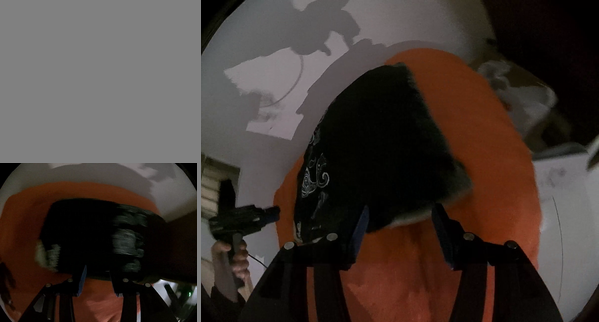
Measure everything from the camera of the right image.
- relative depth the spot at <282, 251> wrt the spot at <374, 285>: -152 mm
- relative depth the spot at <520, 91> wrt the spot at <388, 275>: 95 mm
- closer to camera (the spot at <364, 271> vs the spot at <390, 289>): The spot at <390, 289>
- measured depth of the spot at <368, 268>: 229 mm
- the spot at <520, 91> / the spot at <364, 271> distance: 604 mm
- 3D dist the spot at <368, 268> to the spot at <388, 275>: 42 mm
